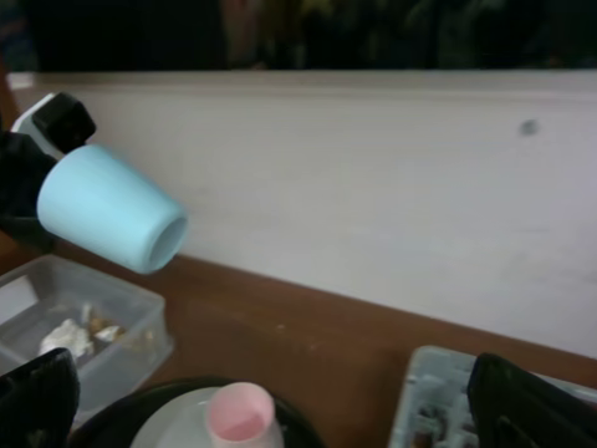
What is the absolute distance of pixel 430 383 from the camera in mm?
526

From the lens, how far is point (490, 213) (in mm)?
591

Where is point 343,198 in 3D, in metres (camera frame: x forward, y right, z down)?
(0.677, 0.073, -0.042)

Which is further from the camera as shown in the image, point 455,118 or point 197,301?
point 197,301

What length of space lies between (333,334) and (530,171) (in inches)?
14.64

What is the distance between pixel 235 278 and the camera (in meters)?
0.819

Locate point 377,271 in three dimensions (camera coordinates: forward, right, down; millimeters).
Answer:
(712, 135, 83)

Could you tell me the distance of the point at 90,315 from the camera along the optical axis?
665 millimetres

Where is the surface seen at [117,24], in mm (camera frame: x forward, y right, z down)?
(705, -329, -363)

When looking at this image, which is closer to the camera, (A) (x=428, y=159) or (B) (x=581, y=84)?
(B) (x=581, y=84)

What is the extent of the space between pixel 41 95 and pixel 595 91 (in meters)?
1.013

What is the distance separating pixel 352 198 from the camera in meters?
0.670

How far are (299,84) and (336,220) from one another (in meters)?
0.233

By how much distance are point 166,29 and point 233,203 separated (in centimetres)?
32.8

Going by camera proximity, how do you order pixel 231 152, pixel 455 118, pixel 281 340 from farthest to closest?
pixel 231 152 > pixel 281 340 > pixel 455 118

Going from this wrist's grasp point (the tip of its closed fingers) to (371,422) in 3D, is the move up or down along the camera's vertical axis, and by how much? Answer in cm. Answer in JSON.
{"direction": "down", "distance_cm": 22.3}

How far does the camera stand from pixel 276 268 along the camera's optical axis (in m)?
0.805

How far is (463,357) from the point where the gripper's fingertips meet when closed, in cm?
47.0

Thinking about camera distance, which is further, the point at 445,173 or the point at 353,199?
the point at 353,199

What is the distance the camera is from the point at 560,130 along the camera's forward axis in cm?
51.3

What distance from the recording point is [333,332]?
2.221 ft

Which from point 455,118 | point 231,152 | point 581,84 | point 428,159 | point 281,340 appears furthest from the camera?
point 231,152

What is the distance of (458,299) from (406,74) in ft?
1.189

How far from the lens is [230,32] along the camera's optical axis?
627 millimetres

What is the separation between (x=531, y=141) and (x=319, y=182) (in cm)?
30.4

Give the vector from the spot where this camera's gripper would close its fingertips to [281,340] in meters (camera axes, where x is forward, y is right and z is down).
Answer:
(0.570, -0.021, 0.157)

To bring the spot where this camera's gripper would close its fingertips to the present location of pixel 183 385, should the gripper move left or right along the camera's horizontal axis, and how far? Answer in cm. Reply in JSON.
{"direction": "left", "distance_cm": 15.7}
